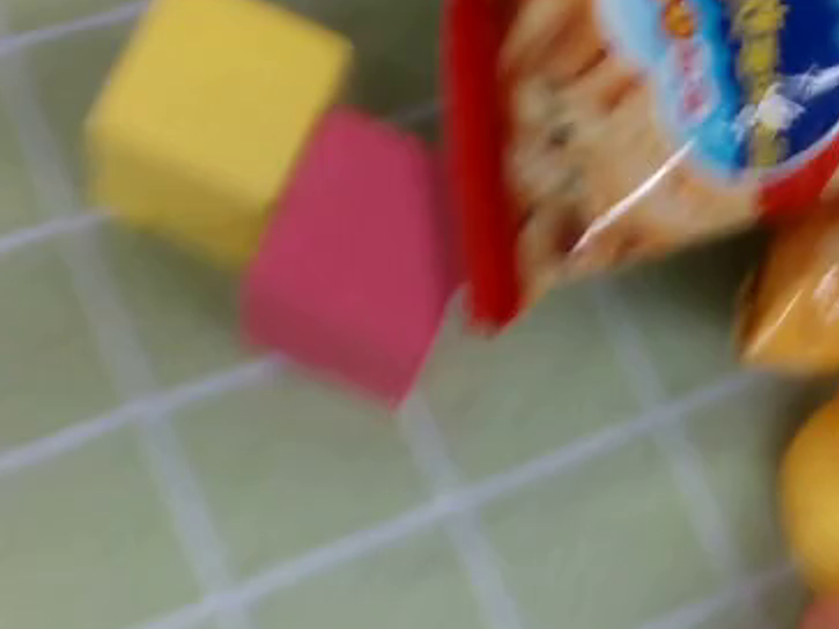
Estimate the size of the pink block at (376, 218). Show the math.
Physical span ≈ 4.9 cm
Edge pixels: (312, 367), (413, 136)
Apparent span = sqrt((413 - 312)^2 + (367 - 136)^2) = 252 px
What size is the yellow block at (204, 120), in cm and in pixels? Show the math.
Physical span ≈ 5.0 cm
Edge pixels: (148, 227), (267, 2)
Apparent span = sqrt((267 - 148)^2 + (227 - 2)^2) = 255 px
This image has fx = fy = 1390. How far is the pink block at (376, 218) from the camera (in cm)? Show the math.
Distance = focal length * physical span / apparent span = 1390 * 4.9 / 252 = 27.0 cm
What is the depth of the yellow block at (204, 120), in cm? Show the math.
Distance = focal length * physical span / apparent span = 1390 * 5.0 / 255 = 27.3 cm
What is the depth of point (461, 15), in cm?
27.1
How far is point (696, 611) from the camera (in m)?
0.289
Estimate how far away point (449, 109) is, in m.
0.265
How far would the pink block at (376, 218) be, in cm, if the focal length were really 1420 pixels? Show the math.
Distance = focal length * physical span / apparent span = 1420 * 4.9 / 252 = 27.6 cm
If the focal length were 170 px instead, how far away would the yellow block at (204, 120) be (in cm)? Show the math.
Distance = focal length * physical span / apparent span = 170 * 5.0 / 255 = 3.3 cm
